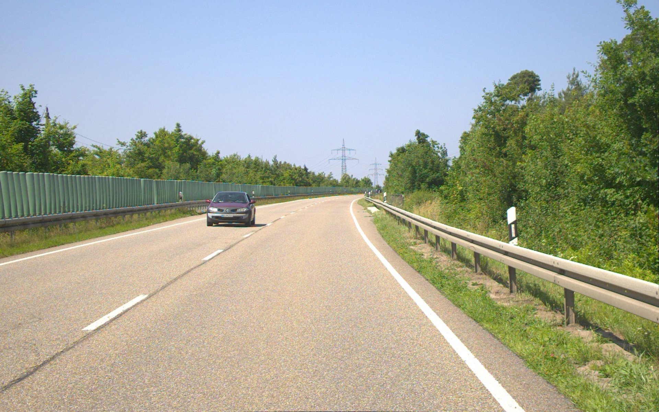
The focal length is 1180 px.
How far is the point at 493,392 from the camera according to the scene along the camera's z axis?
28.5 ft

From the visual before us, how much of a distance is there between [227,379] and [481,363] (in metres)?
2.28

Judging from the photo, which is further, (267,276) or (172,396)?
(267,276)

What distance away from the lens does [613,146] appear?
80.1 ft

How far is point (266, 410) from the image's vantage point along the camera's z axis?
799 cm

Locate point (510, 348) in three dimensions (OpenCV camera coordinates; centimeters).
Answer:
(175, 140, 1124)

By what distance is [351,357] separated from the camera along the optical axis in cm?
1049

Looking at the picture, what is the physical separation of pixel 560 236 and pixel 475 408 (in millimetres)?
21612

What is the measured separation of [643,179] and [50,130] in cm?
3472

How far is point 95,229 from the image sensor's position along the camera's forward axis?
35060mm

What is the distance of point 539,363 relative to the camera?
9.86 m

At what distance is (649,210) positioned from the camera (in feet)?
75.0

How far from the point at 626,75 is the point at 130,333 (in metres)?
12.2

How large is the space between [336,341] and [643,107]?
1159cm

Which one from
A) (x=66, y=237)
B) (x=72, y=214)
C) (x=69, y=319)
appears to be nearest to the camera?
(x=69, y=319)

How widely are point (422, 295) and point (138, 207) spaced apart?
32.3m

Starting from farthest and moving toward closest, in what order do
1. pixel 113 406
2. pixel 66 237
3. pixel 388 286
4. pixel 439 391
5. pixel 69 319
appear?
pixel 66 237 > pixel 388 286 > pixel 69 319 > pixel 439 391 > pixel 113 406

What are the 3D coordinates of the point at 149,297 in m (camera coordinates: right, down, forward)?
(-2.43, 1.29, 16.08)

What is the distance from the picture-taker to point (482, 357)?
34.6ft

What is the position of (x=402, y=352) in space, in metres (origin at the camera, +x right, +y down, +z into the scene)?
(0.69, 1.38, 10.82)

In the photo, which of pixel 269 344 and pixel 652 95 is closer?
pixel 269 344

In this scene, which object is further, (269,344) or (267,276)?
(267,276)

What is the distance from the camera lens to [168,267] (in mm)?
21379
